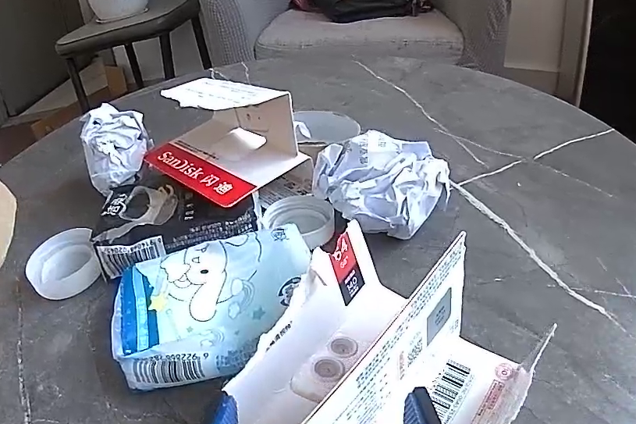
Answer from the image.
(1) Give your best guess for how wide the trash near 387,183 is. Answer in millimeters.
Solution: Maybe 55 millimeters.
